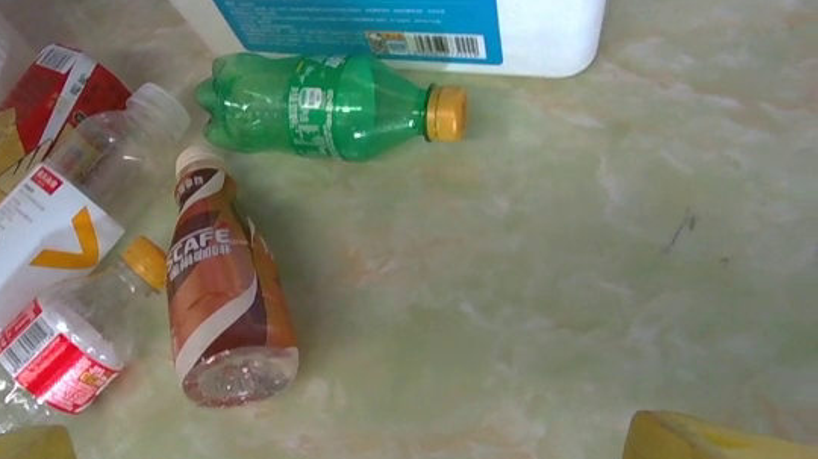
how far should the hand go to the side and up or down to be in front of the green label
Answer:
1.5cm to the left, 0.3cm up
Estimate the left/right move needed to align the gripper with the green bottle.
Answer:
0.4cm to the right
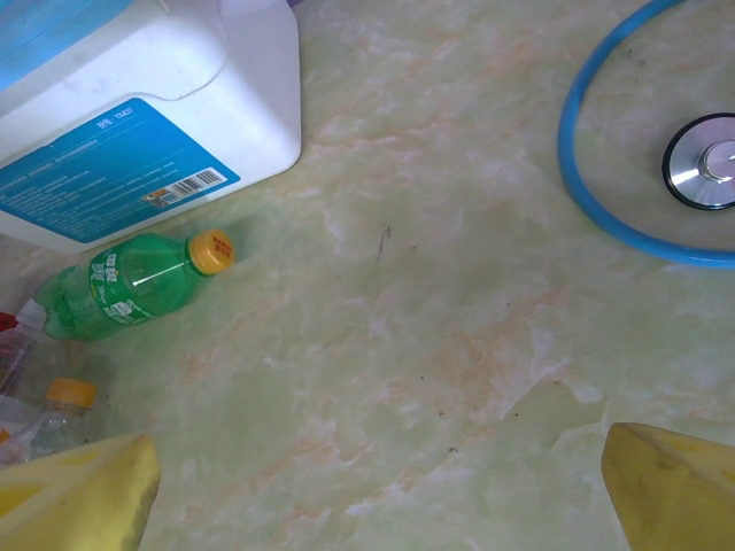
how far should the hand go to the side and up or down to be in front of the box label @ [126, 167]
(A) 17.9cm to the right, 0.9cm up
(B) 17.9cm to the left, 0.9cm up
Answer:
B
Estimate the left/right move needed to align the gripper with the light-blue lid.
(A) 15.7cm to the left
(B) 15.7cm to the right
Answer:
A
